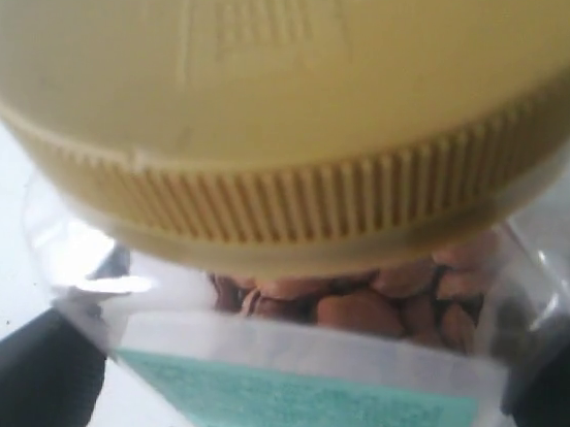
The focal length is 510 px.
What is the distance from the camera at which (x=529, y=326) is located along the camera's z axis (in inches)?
4.10

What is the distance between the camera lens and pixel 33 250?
25.0 cm

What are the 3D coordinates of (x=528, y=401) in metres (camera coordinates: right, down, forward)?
(0.050, 0.038, 0.106)

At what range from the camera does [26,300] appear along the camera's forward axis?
0.769ft

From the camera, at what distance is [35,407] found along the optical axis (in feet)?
0.306

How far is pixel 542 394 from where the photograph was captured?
3.95 inches

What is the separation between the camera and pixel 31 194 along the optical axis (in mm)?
275

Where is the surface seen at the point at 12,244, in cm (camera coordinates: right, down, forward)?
(-13.4, 1.5, 25.6)

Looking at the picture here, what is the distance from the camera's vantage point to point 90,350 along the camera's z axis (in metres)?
0.113

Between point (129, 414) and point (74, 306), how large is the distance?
0.341 feet

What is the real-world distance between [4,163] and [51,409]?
238mm

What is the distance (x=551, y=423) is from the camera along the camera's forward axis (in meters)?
0.097

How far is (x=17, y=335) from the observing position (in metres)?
0.096

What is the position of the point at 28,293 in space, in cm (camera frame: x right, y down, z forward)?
(-11.7, 3.6, 23.7)
